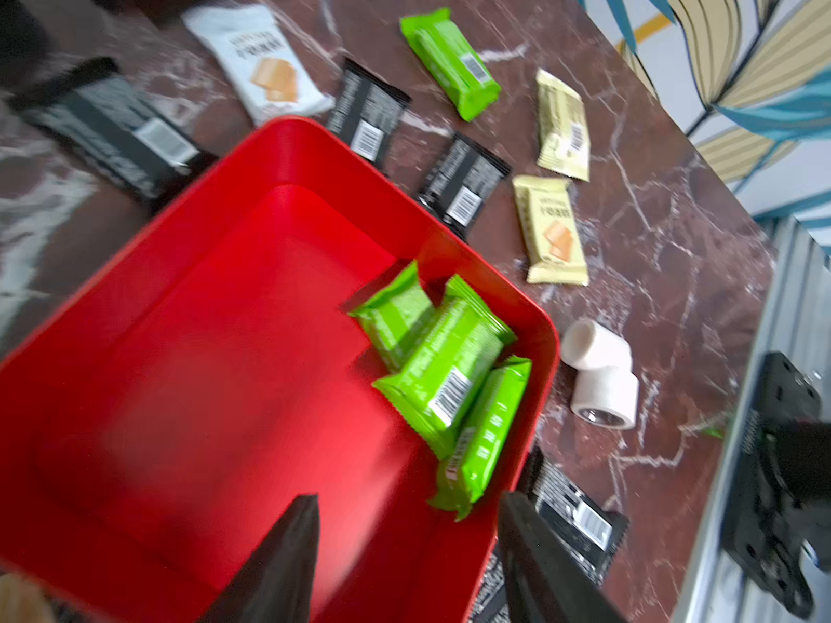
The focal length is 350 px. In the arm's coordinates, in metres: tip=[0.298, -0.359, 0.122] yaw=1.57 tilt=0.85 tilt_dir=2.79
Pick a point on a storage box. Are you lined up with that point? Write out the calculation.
Storage box: pixel (233, 351)
Spot straight below the gripper: (338, 470)
Offset right in the image ≈ -0.058 m
Offset up in the image ≈ 0.057 m
Image right, in the arm's axes = (cos(yaw), sin(yaw)) = (cos(1.57), sin(1.57)) = (0.001, 1.000)
Image up, in the arm's axes = (-sin(yaw), cos(yaw)) = (-1.000, 0.001)
Move = offset right × image right + offset up × image up = -0.058 × (0.001, 1.000) + 0.057 × (-1.000, 0.001) = (-0.057, -0.058) m
Target = tip + move = (0.298, -0.359) + (-0.057, -0.058) = (0.241, -0.417) m
Distance to move = √((-0.057)² + (-0.058)²) = 0.081 m
Lined up (within 0.02 m)? 0.081 ≥ 0.02, so no
